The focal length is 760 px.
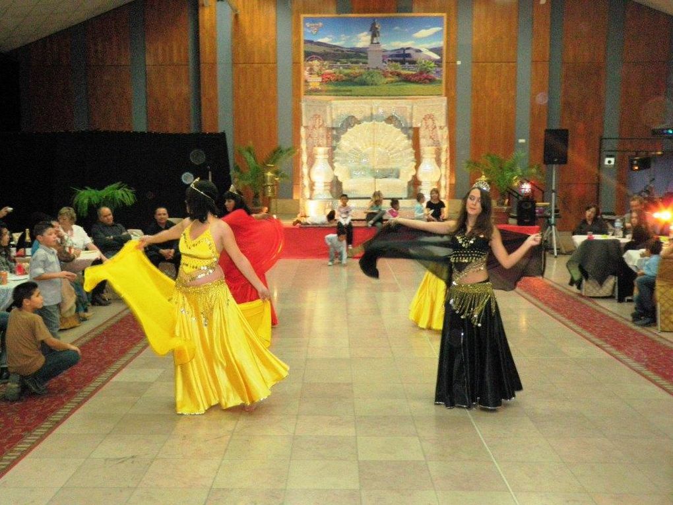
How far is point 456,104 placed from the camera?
17141 millimetres

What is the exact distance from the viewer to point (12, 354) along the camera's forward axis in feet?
16.4

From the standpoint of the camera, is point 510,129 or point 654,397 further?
point 510,129

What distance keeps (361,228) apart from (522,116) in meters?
5.24

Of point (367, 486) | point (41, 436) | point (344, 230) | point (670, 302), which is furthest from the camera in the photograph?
point (344, 230)

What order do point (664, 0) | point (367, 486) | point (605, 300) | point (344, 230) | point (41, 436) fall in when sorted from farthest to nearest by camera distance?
point (664, 0)
point (344, 230)
point (605, 300)
point (41, 436)
point (367, 486)

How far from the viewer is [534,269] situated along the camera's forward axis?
5168 millimetres

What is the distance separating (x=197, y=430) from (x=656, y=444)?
8.60ft

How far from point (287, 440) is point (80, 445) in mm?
1152

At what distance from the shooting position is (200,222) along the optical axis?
462cm

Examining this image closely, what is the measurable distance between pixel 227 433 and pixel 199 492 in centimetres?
79

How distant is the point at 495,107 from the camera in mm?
17109

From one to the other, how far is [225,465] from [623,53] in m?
15.7

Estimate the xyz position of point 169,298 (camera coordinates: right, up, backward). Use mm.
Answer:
(-1098, -300, -4977)

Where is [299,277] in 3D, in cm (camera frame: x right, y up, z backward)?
(-52, -36, -1071)

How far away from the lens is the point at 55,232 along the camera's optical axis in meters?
5.86

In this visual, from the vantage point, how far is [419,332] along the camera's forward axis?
23.5 ft

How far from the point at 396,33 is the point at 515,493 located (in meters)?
14.8

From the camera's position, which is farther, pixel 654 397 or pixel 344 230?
pixel 344 230

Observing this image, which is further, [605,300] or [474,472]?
[605,300]

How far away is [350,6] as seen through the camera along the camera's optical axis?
55.9ft

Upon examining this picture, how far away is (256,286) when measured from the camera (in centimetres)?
468

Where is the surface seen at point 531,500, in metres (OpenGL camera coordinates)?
(0.90, -1.15, -3.50)
